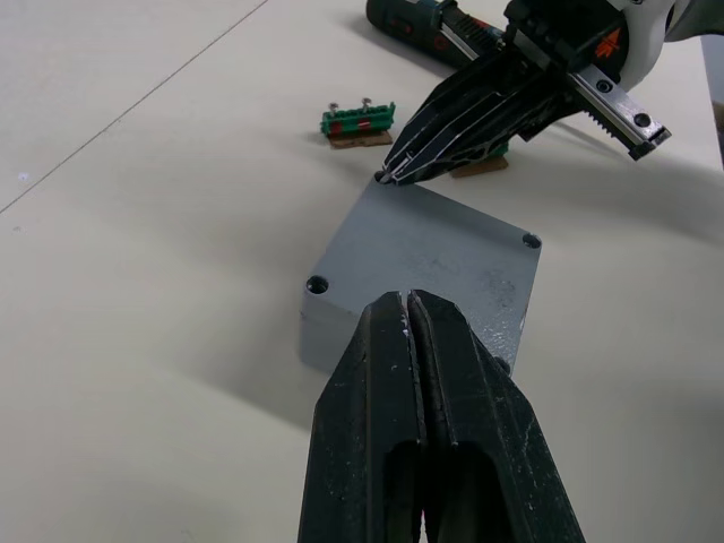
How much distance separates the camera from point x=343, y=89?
The depth is 312 millimeters.
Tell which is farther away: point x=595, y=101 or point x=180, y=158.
My answer is point x=180, y=158.
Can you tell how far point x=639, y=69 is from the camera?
The depth is 184 millimeters.
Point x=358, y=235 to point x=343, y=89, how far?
That's roughly 181 millimeters.
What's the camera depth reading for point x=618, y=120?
Roughly 168 millimeters from the viewpoint.
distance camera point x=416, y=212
Maybe 181 millimeters.
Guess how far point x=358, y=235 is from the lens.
I'd estimate 173 millimeters.
